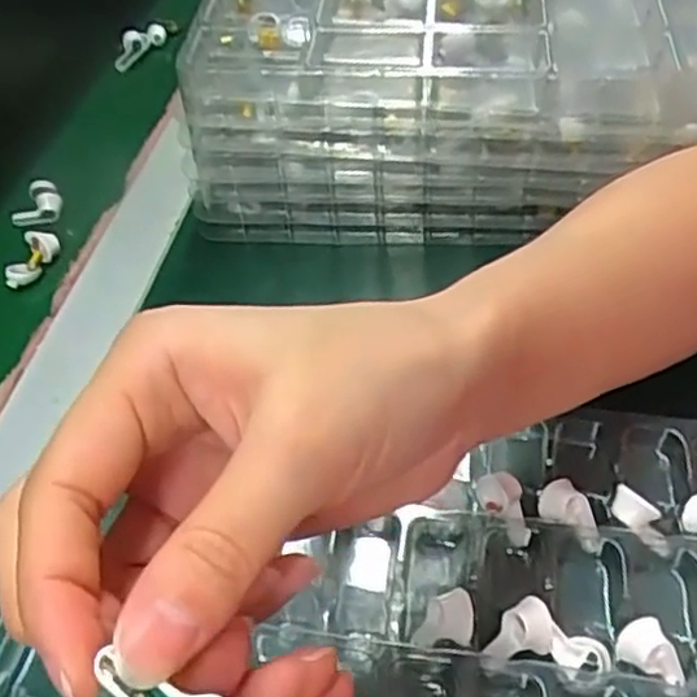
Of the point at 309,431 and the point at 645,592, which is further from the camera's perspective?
the point at 645,592

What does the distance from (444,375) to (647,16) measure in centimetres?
31.9

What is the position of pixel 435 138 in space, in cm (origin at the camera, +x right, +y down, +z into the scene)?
(4.2, -10.3, 38.5)

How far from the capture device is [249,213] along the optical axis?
427 millimetres

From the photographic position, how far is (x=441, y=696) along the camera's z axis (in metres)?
0.243

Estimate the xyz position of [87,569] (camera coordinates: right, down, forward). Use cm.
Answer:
(-5.1, 4.3, 15.8)

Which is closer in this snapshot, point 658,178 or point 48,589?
point 48,589

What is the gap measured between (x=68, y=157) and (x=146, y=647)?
2.916 feet

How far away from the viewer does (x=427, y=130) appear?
38.2 centimetres

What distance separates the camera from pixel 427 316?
0.651ft

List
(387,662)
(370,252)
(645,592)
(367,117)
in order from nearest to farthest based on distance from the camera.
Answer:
(387,662) → (645,592) → (367,117) → (370,252)

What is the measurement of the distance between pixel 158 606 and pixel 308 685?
43mm

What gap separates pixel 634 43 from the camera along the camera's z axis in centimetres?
41.1

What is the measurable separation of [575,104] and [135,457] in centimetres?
28.5

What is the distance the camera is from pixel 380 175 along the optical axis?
0.401 metres

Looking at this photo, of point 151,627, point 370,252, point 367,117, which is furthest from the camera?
point 370,252

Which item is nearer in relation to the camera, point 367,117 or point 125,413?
point 125,413

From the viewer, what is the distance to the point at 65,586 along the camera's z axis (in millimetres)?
153

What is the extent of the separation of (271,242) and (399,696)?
25.8cm

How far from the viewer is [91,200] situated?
3.249 feet

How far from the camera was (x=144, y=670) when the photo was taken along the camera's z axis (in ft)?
0.480

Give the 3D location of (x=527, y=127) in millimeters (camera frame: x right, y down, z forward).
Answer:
(85, -105, 376)
